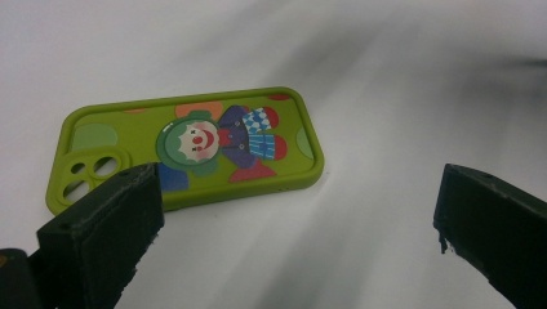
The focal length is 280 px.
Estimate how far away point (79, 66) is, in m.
0.212
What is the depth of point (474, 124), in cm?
20.9
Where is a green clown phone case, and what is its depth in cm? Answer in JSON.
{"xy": [230, 143], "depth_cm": 16.8}
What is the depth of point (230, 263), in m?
0.141
